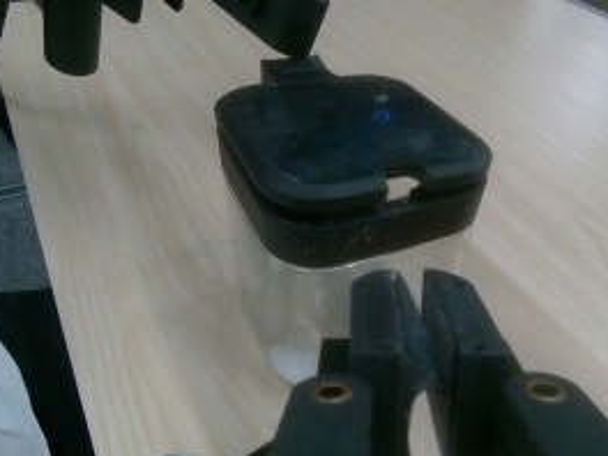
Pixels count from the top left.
is the black lid seen at <325, 132> thinner than 0.13 meters across
Reply YES or NO.
YES
How much distance separates the camera from the black lid seen at <325, 132>? Use meters.
About 0.15 meters
